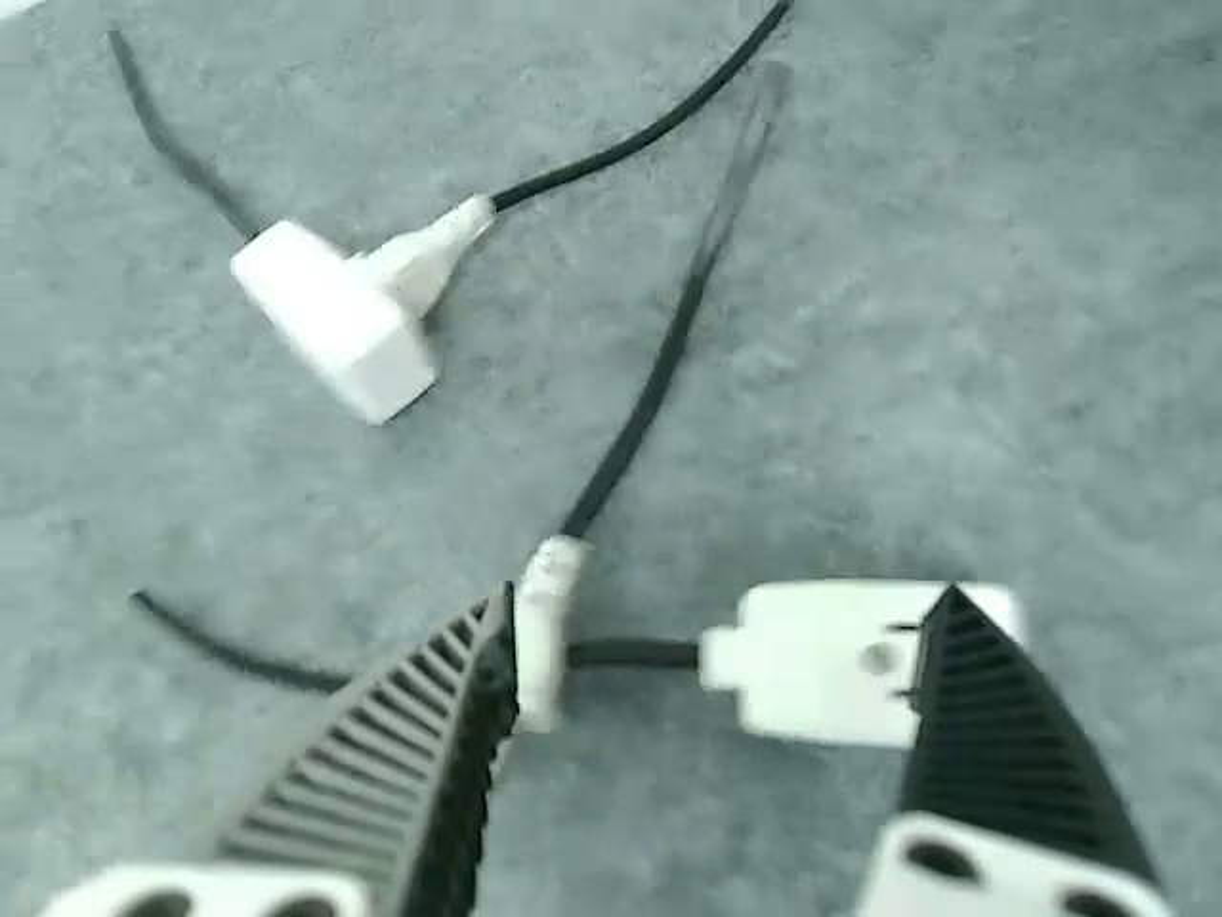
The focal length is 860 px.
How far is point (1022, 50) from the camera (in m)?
0.242
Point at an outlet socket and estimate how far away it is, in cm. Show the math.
Pixel: (831, 661)
Endpoints: (816, 741), (825, 581)
Apparent size = sqrt((825 - 816)**2 + (741 - 581)**2) = 160 px
Real size ~ 3.0 cm
Depth = focal length * real size / apparent size = 860 * 3.0 / 160 = 16.1 cm
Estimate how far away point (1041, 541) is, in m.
0.183
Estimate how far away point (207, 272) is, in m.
0.240
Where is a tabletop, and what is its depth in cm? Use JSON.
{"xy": [1033, 285], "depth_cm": 20.9}
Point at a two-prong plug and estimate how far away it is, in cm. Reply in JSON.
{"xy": [335, 331], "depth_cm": 19.1}
